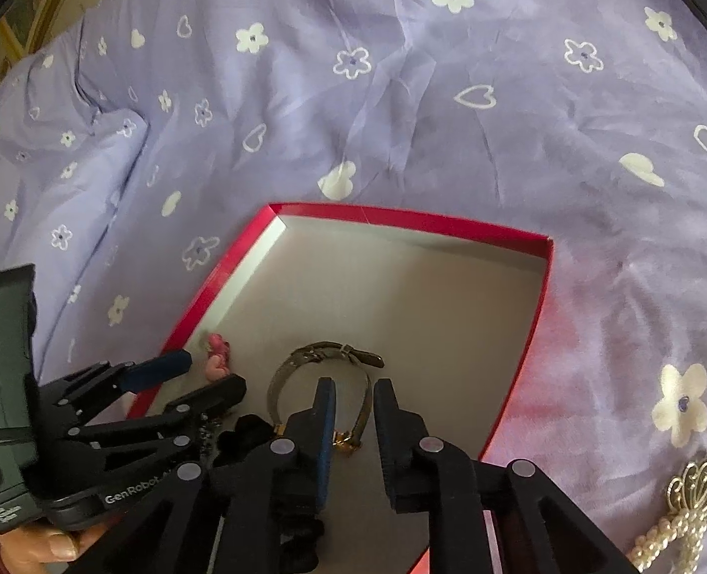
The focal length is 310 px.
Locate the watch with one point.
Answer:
[368,402]

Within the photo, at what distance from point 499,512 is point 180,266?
305 millimetres

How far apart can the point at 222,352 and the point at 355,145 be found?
20.2 centimetres

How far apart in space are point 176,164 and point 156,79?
19.3 cm

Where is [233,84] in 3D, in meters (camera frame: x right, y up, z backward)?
(-0.153, 0.268, -0.315)

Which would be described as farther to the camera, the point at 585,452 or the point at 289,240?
the point at 289,240

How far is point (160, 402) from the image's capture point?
0.190 metres

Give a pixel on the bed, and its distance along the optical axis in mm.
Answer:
(392, 90), 253 mm

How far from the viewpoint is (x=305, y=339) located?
18.0cm

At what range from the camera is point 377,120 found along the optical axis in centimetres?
25.3

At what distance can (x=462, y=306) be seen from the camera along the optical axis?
14.7cm

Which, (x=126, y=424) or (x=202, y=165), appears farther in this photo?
(x=202, y=165)

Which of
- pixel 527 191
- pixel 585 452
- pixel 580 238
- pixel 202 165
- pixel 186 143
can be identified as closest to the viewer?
pixel 585 452

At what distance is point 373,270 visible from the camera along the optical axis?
184 millimetres

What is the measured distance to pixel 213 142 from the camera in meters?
0.353

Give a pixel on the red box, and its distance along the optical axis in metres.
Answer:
[407,217], 0.172 metres

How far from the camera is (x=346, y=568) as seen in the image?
94 mm

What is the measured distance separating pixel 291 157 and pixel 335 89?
9.3cm

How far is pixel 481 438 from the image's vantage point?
0.356 feet

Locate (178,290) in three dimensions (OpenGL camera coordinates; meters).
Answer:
(-0.160, -0.001, -0.250)
